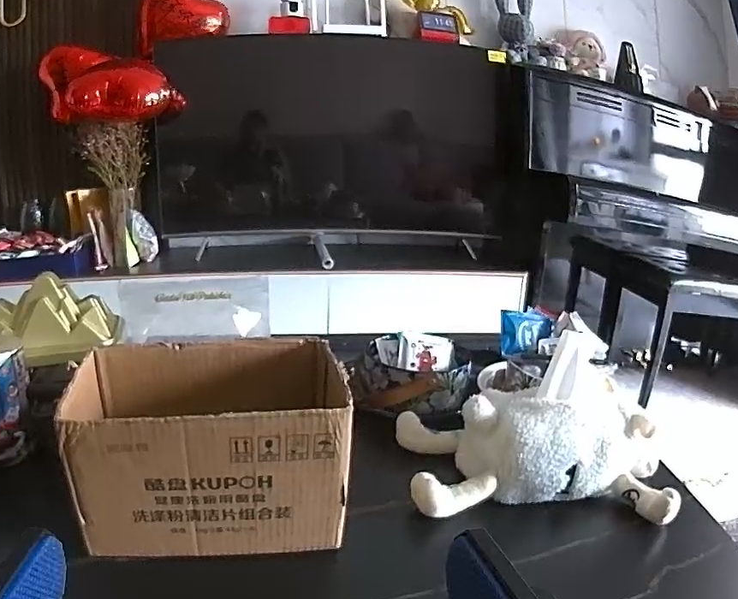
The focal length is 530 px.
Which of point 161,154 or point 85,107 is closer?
point 85,107

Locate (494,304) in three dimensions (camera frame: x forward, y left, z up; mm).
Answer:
(1737, -421, -7)

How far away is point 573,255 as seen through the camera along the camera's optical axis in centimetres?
222.3

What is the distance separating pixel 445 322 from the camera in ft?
5.656

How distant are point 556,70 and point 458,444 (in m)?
1.607

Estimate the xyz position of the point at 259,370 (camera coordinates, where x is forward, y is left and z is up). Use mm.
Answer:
(520, 110, -71)

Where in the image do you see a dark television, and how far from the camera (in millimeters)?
[333, 134], 1780 millimeters

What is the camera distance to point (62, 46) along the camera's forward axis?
146.9 cm

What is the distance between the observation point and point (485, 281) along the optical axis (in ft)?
5.593

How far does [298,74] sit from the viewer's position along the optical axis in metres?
1.690

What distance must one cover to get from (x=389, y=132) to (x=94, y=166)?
102.5 cm

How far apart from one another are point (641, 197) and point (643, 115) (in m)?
0.481

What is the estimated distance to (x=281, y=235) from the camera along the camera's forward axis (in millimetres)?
1877

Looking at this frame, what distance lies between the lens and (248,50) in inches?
64.10

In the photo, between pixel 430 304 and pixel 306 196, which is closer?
pixel 430 304

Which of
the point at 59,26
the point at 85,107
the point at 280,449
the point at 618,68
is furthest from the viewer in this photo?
the point at 618,68

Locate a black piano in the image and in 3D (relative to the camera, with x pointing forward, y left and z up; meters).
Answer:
[667, 169], at (1.901, -1.256, 0.570)

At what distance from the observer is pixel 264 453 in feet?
1.265

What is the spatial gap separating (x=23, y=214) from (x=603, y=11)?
2.528 m
